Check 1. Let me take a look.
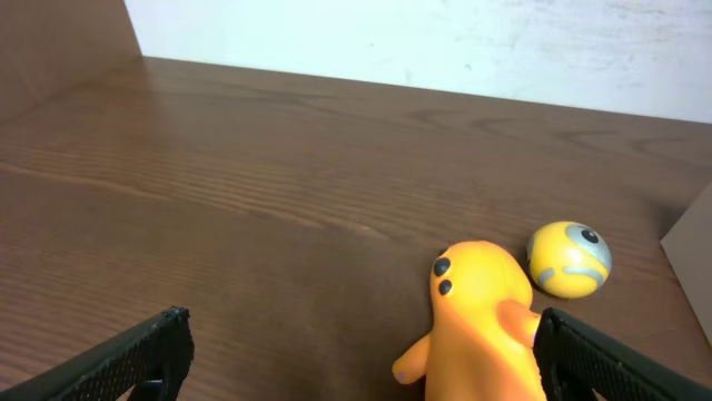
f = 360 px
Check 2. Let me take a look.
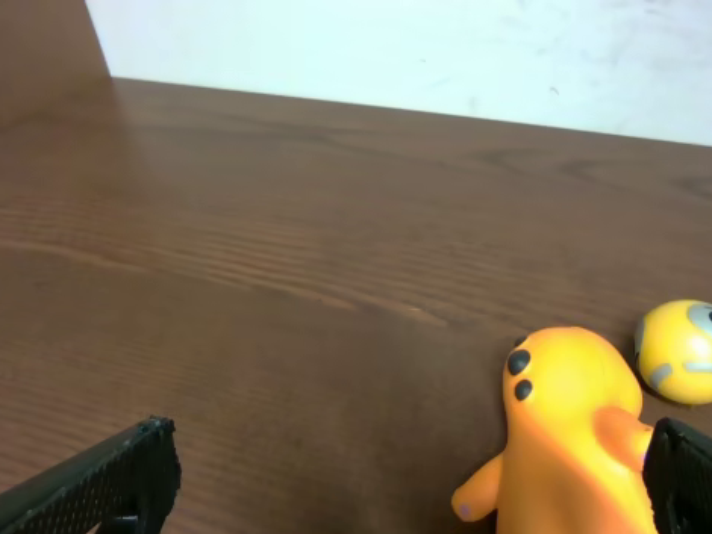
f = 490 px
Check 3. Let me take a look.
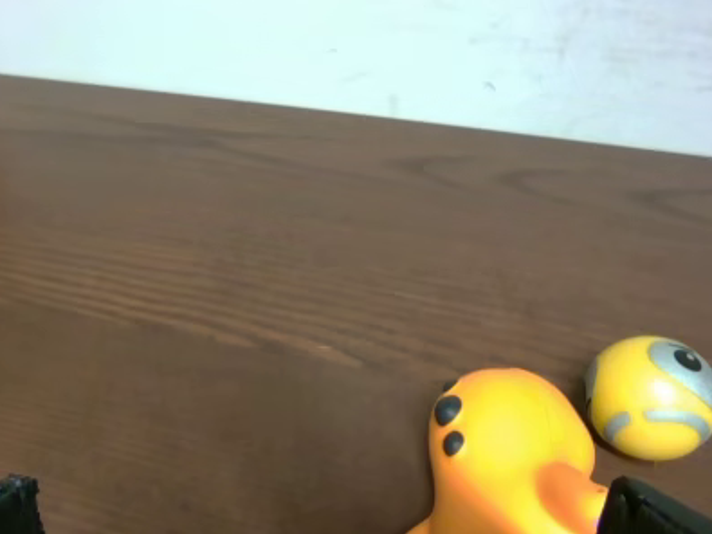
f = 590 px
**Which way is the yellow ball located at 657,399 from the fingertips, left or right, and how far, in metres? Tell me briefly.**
Estimate: 0.150 m to the right.

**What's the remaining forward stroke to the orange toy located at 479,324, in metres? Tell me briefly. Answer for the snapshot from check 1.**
About 0.076 m along the axis.

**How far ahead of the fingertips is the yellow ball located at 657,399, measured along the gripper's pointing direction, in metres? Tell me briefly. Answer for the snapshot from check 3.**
Approx. 0.138 m.

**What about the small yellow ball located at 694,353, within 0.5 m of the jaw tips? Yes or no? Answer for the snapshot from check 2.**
Yes.

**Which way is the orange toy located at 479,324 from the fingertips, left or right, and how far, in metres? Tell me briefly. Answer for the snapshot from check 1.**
Maybe 0.066 m to the right.

